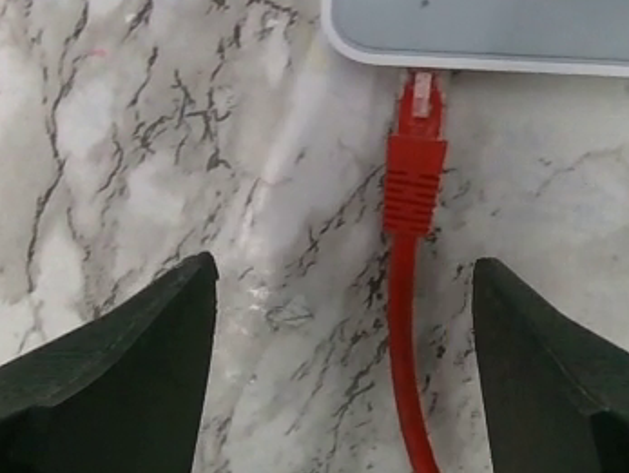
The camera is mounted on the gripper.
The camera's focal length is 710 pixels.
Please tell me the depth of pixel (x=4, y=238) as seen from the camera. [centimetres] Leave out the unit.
19.5
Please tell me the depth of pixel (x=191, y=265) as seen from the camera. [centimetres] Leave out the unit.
14.1
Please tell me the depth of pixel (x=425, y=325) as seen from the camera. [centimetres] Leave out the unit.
18.0
